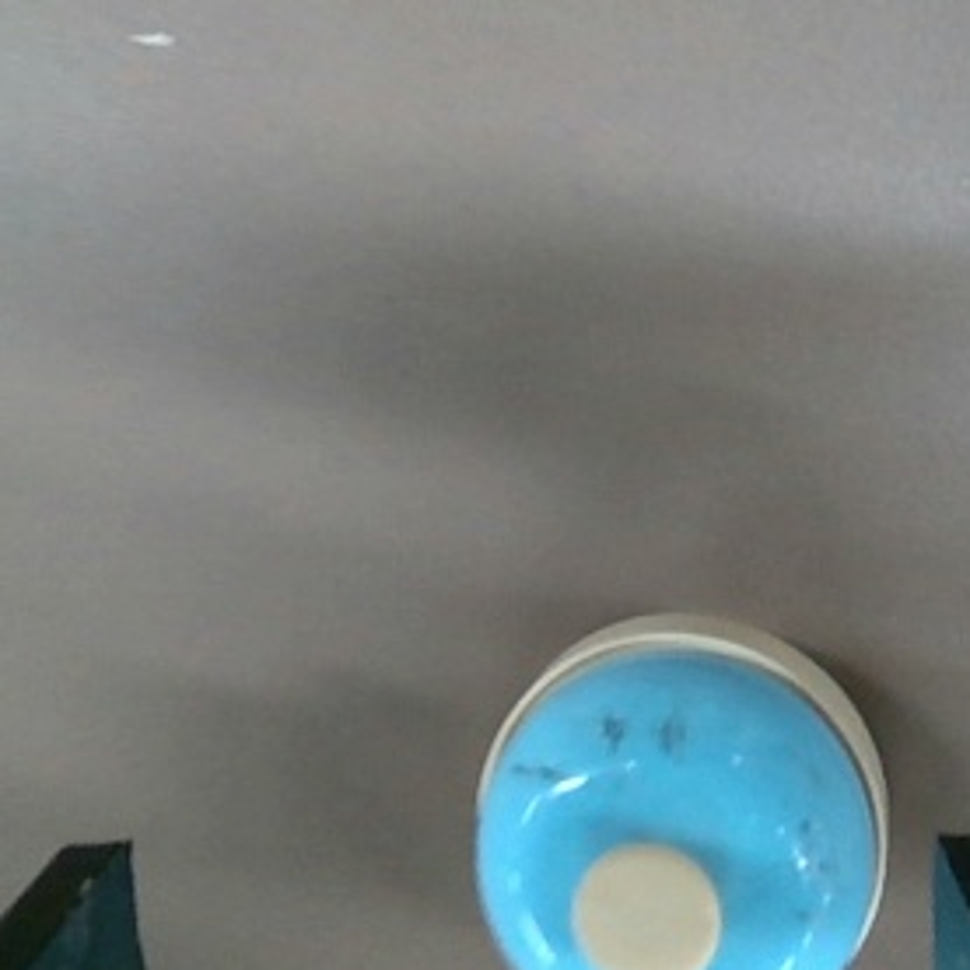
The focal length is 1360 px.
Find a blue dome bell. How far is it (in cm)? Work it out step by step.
Pixel: (677, 884)
Opposite edges: (477, 838), (884, 838)
Apparent size = 884 − 477 = 407 px
Physical size ≈ 5.7 cm
Distance from the camera = focal length × physical size ÷ apparent size = 1360 × 5.7 ÷ 407 = 19.0 cm
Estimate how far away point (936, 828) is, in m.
0.212
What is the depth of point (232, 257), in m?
0.231
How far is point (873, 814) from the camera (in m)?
0.195
